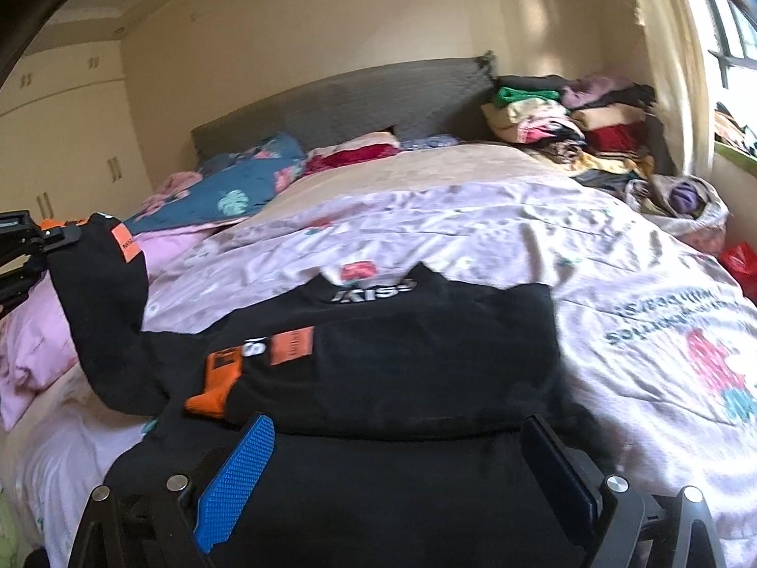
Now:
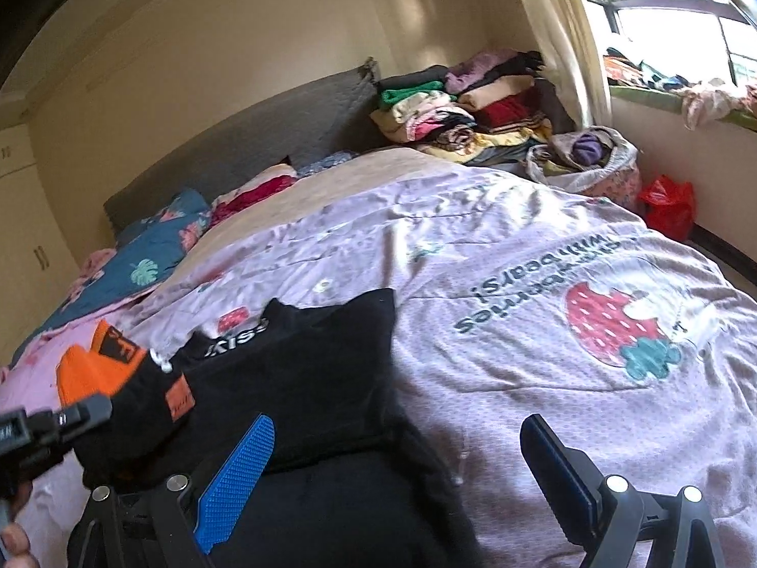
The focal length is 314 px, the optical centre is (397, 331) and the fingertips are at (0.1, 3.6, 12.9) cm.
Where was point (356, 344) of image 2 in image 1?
[525, 330]
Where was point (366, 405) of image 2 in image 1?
[546, 389]
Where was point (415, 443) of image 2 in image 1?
[594, 431]
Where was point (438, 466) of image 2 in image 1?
[610, 453]
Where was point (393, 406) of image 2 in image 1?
[570, 395]
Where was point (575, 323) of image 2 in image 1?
[694, 361]
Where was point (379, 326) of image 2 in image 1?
[547, 319]
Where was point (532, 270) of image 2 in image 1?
[661, 306]
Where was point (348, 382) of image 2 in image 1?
[522, 364]
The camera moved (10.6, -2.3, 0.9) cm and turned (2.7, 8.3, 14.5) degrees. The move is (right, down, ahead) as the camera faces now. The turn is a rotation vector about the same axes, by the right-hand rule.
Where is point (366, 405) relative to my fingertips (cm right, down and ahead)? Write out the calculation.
In image 1: (546, 389)
Lens distortion: too large to triangulate
Estimated depth ≈ 20.7 cm
Right of the camera = (x − centre x) × depth / focal length = (366 − 397) × 20.7 / 314 = -2.0 cm
Down from the camera = (y − centre y) × depth / focal length = (405 − 331) × 20.7 / 314 = 4.9 cm
From the fingertips = (right, down, depth) − fingertips = (-2.0, 4.9, 20.7) − (0.1, 3.6, 12.9) = (-2.1, 1.3, 7.8) cm
Would the fingertips close on that exact spot? no
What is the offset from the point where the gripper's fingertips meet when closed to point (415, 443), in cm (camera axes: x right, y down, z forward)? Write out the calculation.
In image 1: (594, 431)
Lens distortion: too large to triangulate
Estimated depth ≈ 17.1 cm
Right of the camera ≈ 1.1 cm
Down from the camera ≈ 6.5 cm
From the fingertips = (right, down, depth) − fingertips = (1.1, 6.5, 17.1) − (0.1, 3.6, 12.9) = (1.0, 2.9, 4.2) cm
Would the fingertips close on that exact spot? no
